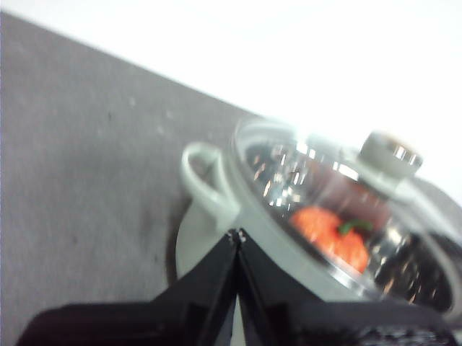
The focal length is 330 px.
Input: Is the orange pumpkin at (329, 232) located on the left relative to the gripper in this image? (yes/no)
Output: No.
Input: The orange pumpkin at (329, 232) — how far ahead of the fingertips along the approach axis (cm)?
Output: 15.5 centimetres.
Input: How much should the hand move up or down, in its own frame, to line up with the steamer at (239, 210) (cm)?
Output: Down: 2.9 centimetres.
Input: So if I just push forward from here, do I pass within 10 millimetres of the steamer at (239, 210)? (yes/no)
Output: No.
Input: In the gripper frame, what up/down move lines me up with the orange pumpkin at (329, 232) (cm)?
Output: Down: 8.9 centimetres.
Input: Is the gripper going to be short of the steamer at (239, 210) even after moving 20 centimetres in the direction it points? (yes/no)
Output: No.
